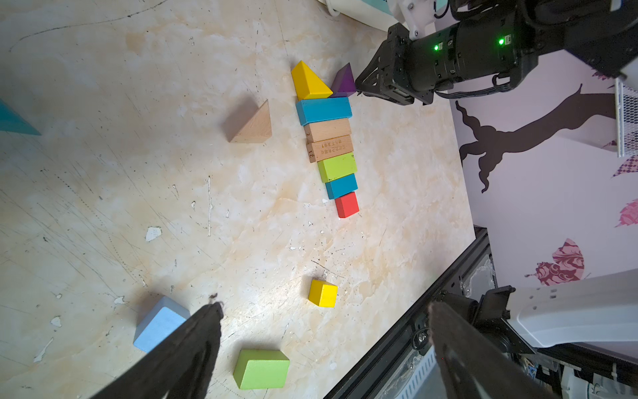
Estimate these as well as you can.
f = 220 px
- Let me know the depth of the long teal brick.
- Roughly 31.5 cm.
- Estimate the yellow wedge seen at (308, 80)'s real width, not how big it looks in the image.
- Roughly 3.5 cm.
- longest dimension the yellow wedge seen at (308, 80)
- Roughly 5.0 cm.
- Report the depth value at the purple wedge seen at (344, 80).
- Roughly 32.6 cm.
